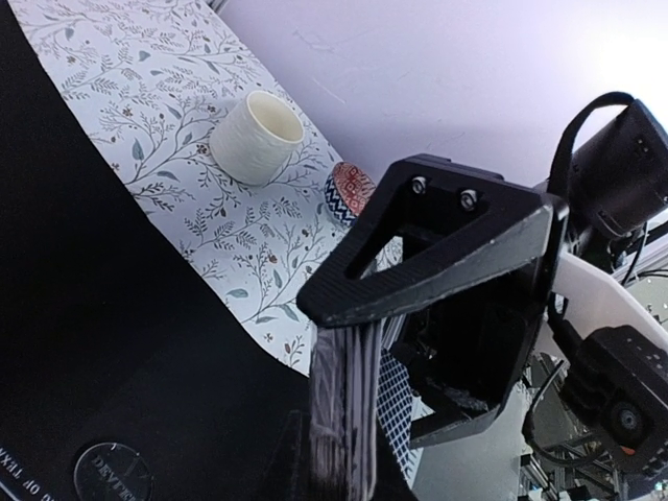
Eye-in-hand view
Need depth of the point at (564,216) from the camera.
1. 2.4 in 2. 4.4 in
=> 2
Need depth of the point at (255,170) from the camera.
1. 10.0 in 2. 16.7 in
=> 2
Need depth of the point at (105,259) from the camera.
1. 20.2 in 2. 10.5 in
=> 2
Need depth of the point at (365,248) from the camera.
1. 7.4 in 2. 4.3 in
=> 2
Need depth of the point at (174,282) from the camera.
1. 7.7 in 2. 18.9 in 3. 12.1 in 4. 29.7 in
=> 3
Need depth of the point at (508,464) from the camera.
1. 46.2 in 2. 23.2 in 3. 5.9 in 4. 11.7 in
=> 2
